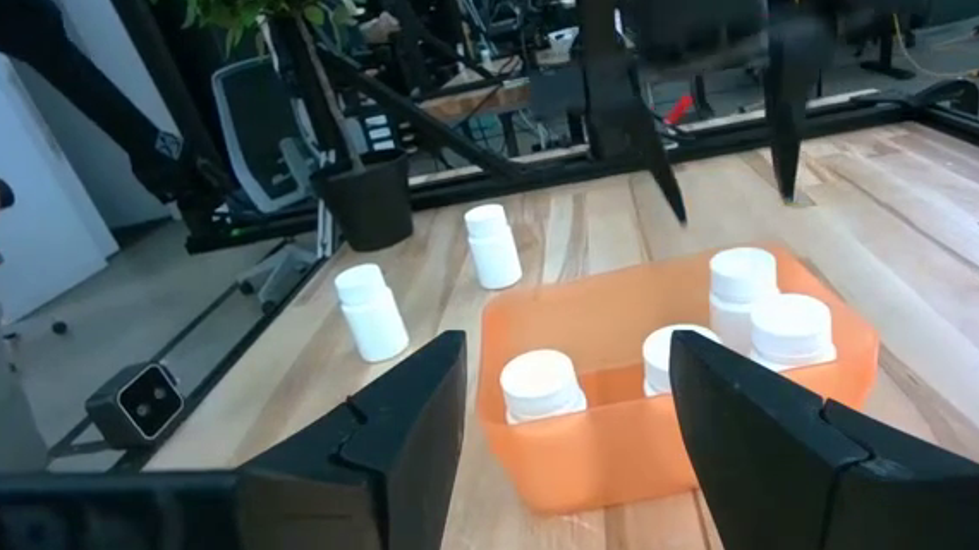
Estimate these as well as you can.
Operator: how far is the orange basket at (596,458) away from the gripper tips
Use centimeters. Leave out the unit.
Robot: 16.2
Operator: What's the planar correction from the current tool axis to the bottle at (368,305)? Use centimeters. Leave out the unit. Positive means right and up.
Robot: [-13.4, -12.2]
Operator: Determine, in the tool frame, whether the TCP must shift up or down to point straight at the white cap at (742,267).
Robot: down
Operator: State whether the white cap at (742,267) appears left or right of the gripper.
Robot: right
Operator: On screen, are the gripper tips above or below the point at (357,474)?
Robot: above
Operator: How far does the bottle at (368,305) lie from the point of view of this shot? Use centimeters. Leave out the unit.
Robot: 42.7
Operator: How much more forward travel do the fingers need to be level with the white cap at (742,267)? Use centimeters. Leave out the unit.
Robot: 16.2
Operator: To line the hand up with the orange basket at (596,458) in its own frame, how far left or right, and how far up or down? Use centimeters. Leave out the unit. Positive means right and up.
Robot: [2.0, -11.5]
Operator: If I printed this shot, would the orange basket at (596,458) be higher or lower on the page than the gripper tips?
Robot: lower
